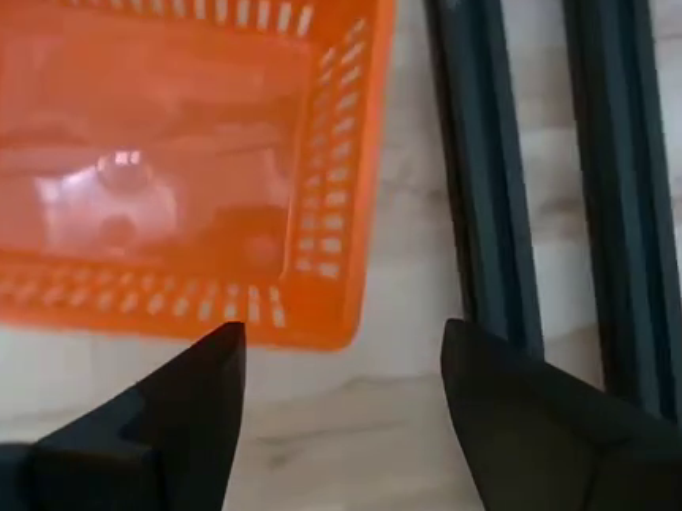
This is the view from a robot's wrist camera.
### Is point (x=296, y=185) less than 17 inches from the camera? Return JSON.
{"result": true}

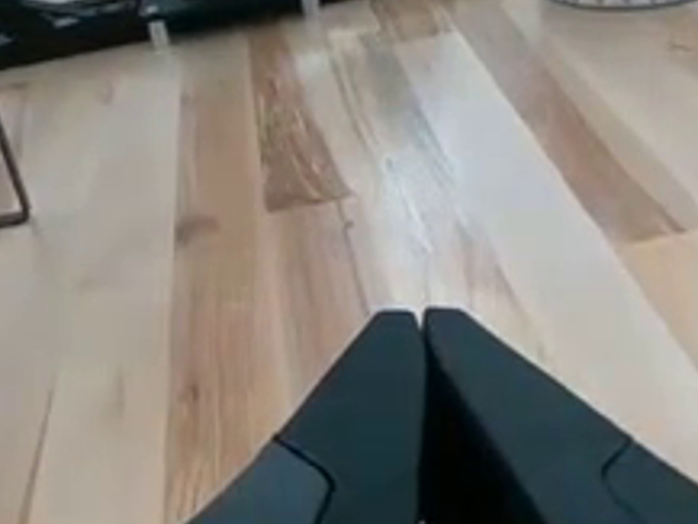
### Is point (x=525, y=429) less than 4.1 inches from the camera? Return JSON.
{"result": true}

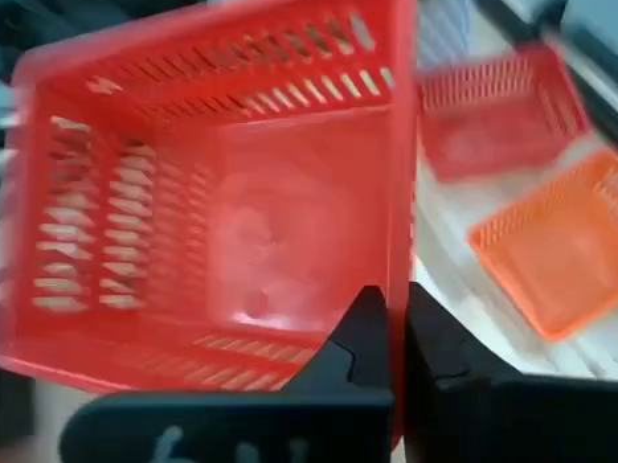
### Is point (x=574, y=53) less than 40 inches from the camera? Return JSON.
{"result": true}

